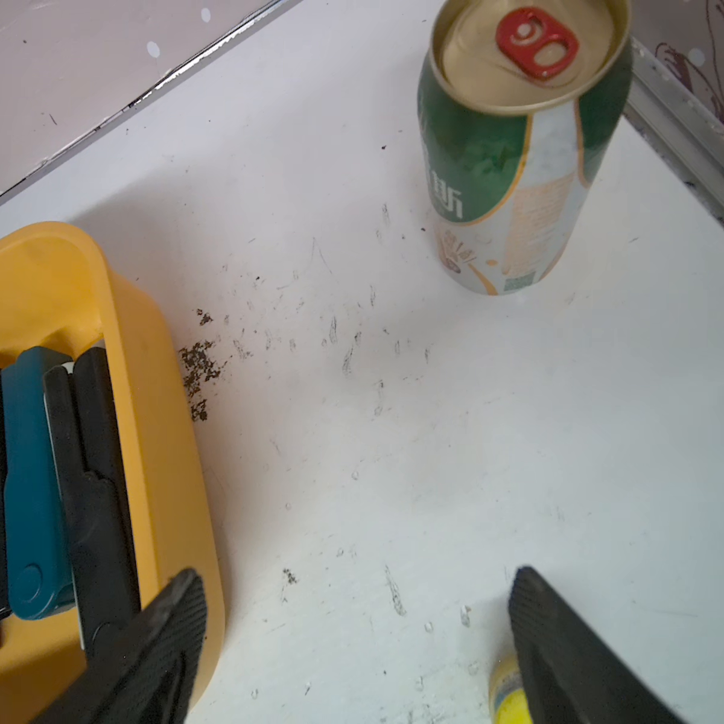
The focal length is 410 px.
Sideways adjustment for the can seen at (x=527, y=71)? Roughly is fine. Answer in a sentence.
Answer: In the left-right direction, the can seen at (x=527, y=71) is displaced from the claw by 5 cm right.
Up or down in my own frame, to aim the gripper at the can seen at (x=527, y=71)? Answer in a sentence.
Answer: For pointing at the can seen at (x=527, y=71), the required vertical shift in the end effector's frame is up.
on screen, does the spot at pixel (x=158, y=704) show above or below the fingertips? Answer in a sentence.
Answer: In the camera image, the spot at pixel (x=158, y=704) is below the fingertips.
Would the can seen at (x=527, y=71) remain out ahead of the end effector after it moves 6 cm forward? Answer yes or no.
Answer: Yes
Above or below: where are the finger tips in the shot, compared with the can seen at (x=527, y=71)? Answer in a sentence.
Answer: In the shot, the finger tips are below the can seen at (x=527, y=71).
